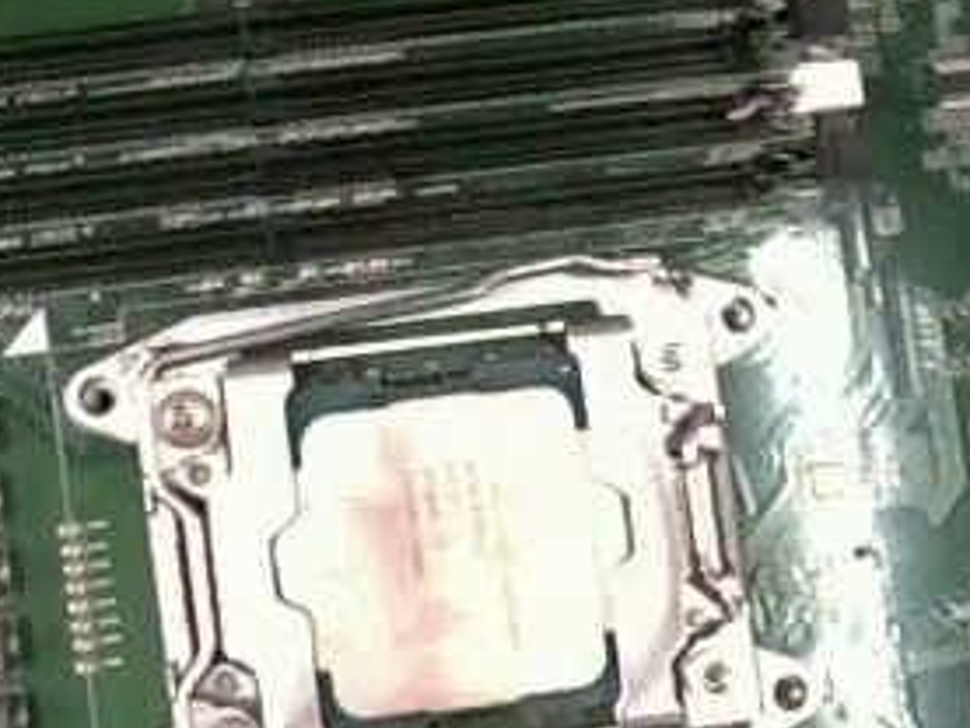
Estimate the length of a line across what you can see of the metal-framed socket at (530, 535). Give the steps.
Real size ~ 8.4 cm
Endpoints: (157, 592), (736, 505)
Size in pixels = sqrt((736 - 157)**2 + (592 - 505)**2) = 585 px
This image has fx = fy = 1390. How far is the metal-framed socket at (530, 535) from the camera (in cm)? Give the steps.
Depth = focal length * real size / size in pixels = 1390 * 8.4 / 585 = 20.0 cm
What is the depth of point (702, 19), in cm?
20.8
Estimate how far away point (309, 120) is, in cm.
20.5
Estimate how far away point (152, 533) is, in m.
0.198
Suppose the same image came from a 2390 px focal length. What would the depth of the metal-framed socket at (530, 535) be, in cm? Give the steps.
Depth = focal length * real size / size in pixels = 2390 * 8.4 / 585 = 34.3 cm
